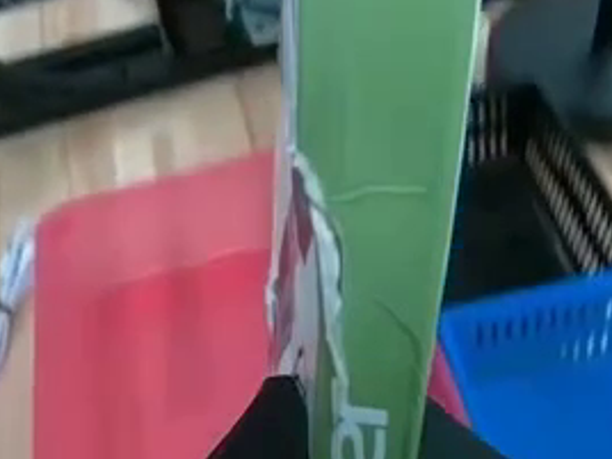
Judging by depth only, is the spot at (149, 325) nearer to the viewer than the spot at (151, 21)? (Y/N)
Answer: Y
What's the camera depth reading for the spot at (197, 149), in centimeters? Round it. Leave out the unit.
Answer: 53
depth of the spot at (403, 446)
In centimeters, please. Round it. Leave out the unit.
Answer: 7
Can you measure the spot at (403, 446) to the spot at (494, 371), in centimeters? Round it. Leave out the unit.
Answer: 30
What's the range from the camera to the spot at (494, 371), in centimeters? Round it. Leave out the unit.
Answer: 36
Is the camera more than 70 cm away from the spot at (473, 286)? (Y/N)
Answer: N
